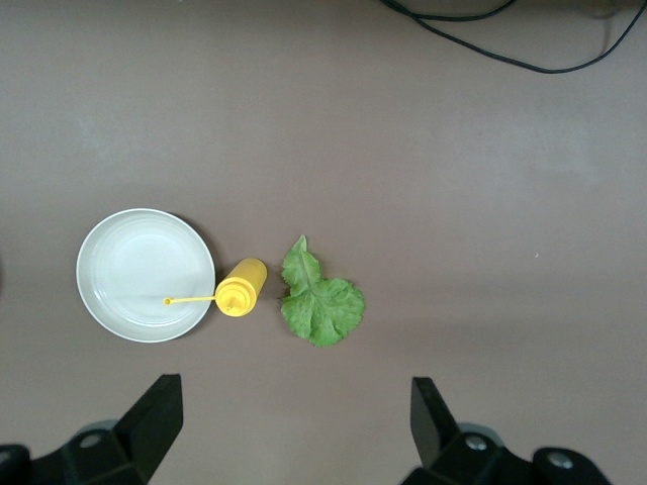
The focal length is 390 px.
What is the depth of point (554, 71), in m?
0.57
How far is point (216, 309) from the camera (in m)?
0.60
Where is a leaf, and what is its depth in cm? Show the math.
Pixel: (321, 308)
Edges: (283, 269), (348, 332)
Size in the image = sqrt((348 - 283)^2 + (332 - 269)^2) = 91 px
Real size ≈ 14.0 cm
Depth = focal length * real size / size in the image = 390 * 14.0 / 91 = 60.0 cm
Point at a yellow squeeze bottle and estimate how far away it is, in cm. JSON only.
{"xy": [237, 292], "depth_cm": 44.3}
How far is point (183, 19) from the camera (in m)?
0.54
